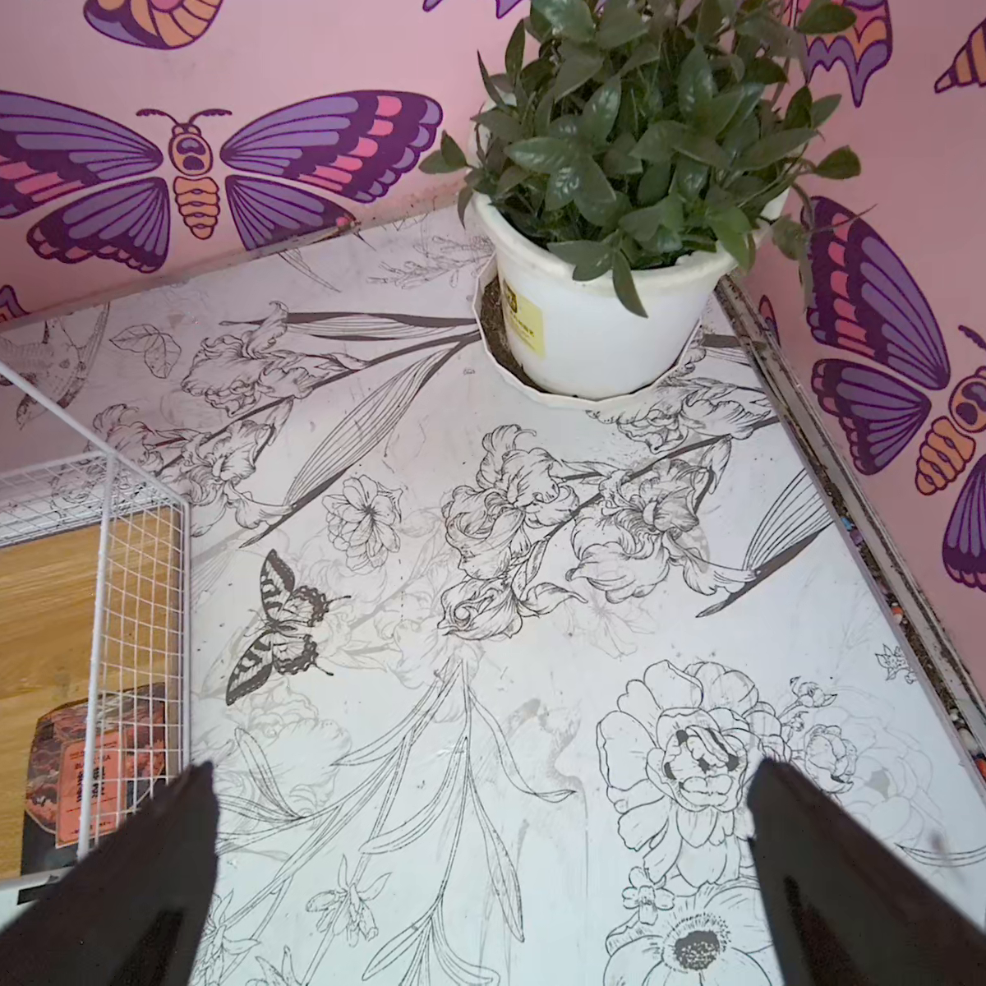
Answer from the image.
In the end effector's frame, what is the left/right and up/down move toward the yellow sticker at (x=522, y=316)?
=> 2.1 centimeters to the right / 2.1 centimeters up
In the gripper's own coordinates, how far up or down is the potted plant at (x=642, y=141) from its approach axis?
=> 10.3 centimeters up
How far apart sideways are the gripper tips and the potted plant at (x=642, y=141), and in what direction?
=> 6.0 centimeters to the right
Quick check: fingertips to the yellow sticker at (x=522, y=316), along the approach axis, how far?
=> About 28.7 centimeters
Given the gripper's current pointing direction, how far ahead of the fingertips is the potted plant at (x=642, y=141)?
=> About 18.9 centimeters
